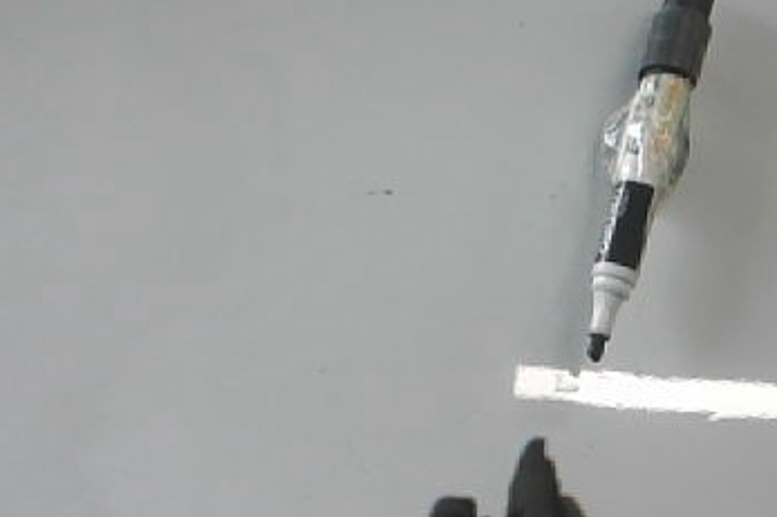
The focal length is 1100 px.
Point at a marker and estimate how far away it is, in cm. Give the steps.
Position in the image: (646, 137)
Endpoints: (610, 156), (680, 169)
Size in pixels = √((680 − 610)² + (169 − 156)²) = 71 px
Actual size ≈ 2.4 cm
Depth = focal length × actual size / size in pixels = 1100 × 2.4 / 71 = 37.2 cm
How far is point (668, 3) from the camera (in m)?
0.365
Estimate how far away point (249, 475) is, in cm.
35.7
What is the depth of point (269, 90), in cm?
37.3
